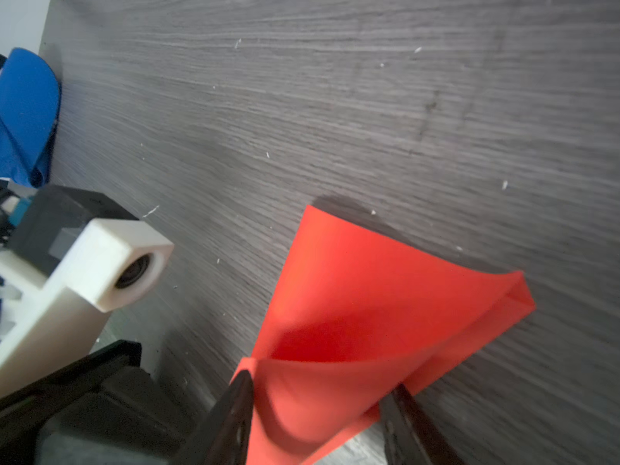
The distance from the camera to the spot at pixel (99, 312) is 4.7 inches.
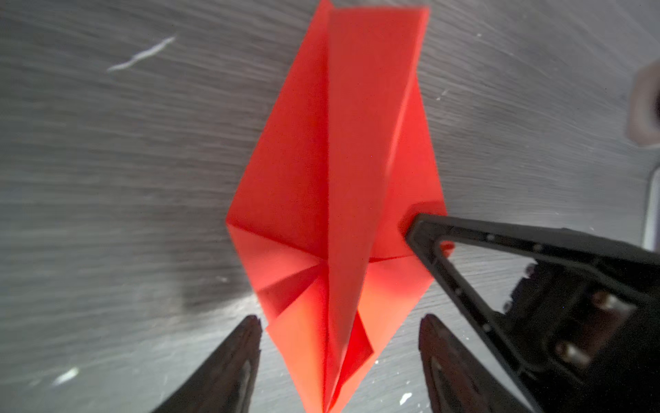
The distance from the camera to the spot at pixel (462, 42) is 5.3 inches.
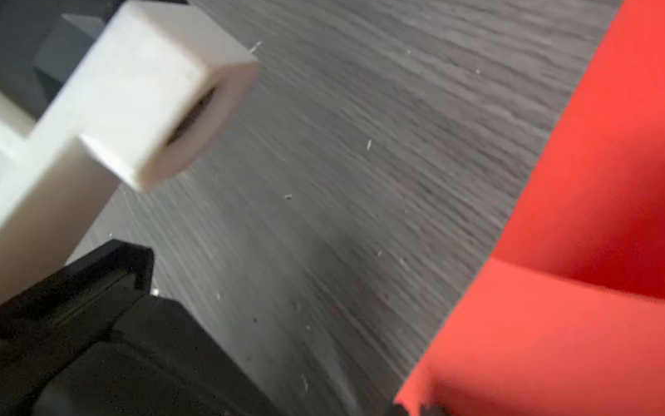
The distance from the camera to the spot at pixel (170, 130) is 4.3 inches.
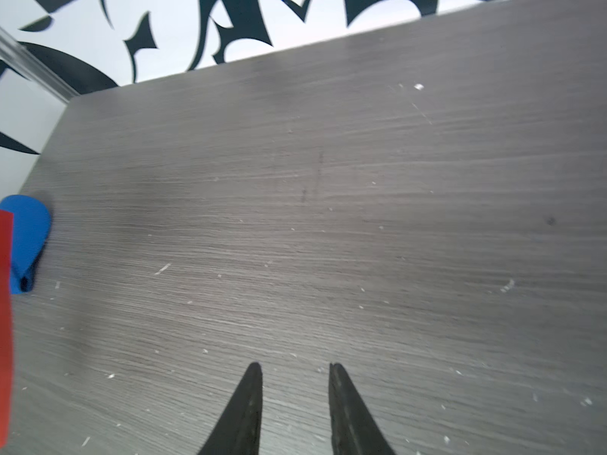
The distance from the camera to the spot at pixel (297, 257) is 10.0 inches.
